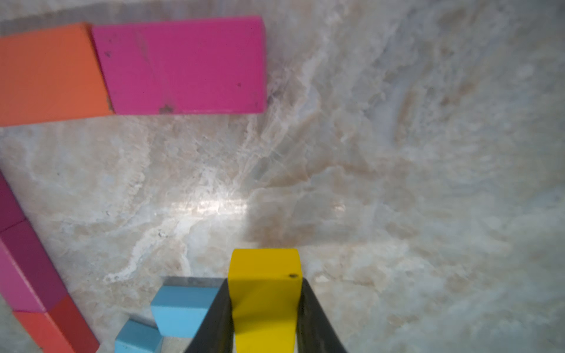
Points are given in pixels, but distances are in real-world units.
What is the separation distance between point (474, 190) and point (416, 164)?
32 millimetres

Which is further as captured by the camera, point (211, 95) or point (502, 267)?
point (502, 267)

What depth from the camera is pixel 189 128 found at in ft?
0.318

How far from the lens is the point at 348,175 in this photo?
98 millimetres

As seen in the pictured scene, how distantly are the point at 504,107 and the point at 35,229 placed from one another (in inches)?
10.28

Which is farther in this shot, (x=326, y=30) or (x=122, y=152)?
(x=122, y=152)

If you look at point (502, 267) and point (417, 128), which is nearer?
point (417, 128)

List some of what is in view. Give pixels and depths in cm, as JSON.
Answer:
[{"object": "yellow block", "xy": [264, 265], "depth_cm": 8.1}]

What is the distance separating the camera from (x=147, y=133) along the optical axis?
9.9 cm

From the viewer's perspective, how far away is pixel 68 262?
0.137m

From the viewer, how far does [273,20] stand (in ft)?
0.258

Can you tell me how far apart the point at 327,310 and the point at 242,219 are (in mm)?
84

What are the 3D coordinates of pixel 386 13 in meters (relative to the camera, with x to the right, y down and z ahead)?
(0.044, -0.058, 0.075)

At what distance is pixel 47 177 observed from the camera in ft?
0.373

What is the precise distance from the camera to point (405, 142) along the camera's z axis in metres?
0.090

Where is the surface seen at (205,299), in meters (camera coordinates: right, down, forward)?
(-0.040, 0.072, 0.123)

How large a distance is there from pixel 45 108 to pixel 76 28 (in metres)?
0.036

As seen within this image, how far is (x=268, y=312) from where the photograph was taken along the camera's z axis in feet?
0.273
